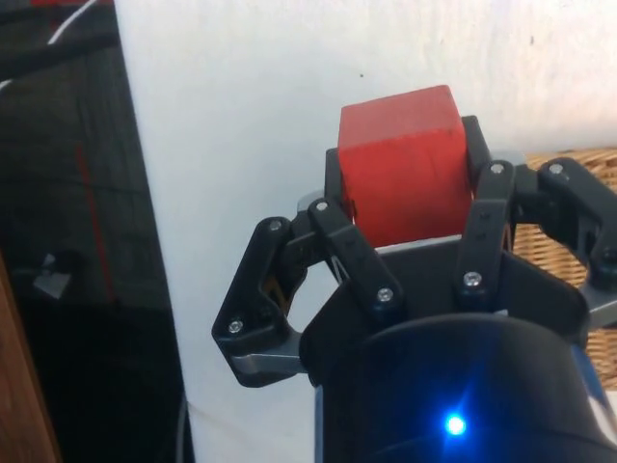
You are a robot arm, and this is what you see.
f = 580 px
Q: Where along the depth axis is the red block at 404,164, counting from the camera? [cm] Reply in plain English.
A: The range from the camera to the red block at 404,164 is 19.6 cm.
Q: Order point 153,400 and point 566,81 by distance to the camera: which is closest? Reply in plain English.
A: Between point 153,400 and point 566,81, the lens is nearest to point 566,81.
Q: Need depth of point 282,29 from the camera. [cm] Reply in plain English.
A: Point 282,29 lies at roughly 41.4 cm from the camera.
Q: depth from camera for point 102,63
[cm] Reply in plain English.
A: Point 102,63 lies at roughly 129.5 cm from the camera.
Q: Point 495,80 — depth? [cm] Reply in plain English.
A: The depth of point 495,80 is 40.3 cm.
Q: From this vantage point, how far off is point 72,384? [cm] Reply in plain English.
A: The range from the camera to point 72,384 is 174.2 cm.
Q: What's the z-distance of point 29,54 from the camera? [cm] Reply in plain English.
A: The camera sees point 29,54 at a depth of 66.6 cm.
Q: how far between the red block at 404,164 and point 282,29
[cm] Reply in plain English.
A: The actual distance between the red block at 404,164 and point 282,29 is close to 25.5 cm.
